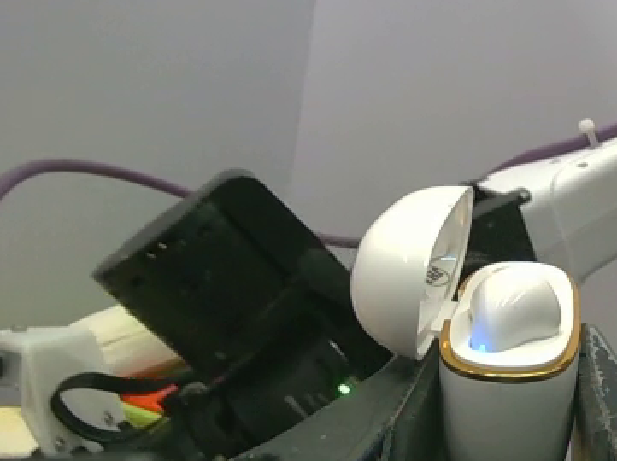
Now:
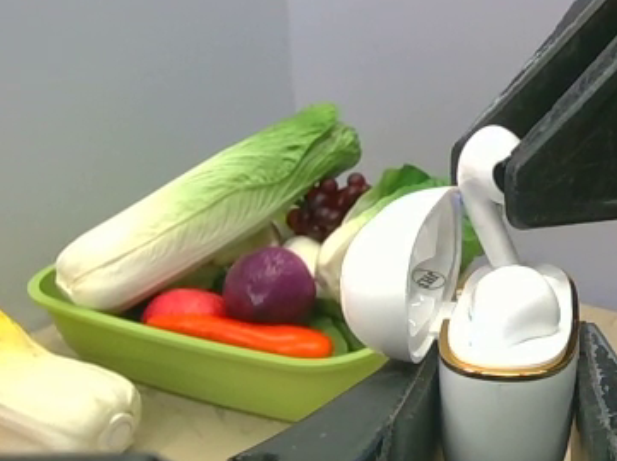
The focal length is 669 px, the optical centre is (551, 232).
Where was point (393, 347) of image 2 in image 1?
moved
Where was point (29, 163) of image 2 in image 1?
[48, 250]
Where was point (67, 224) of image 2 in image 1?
[61, 310]
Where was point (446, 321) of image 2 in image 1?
moved
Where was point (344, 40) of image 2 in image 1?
[339, 189]
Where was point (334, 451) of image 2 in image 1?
on the gripper
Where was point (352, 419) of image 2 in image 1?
on the gripper
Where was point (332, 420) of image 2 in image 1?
on the gripper
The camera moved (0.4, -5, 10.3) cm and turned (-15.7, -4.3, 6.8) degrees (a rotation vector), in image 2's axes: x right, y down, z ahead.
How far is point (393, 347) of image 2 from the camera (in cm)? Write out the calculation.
Same point in image 1: it moved, so can't triangulate
Depth ≈ 10.7 cm
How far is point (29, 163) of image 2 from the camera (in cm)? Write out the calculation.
Same point in image 1: (48, 250)
Lens distortion: too large to triangulate
Depth ≈ 60.8 cm
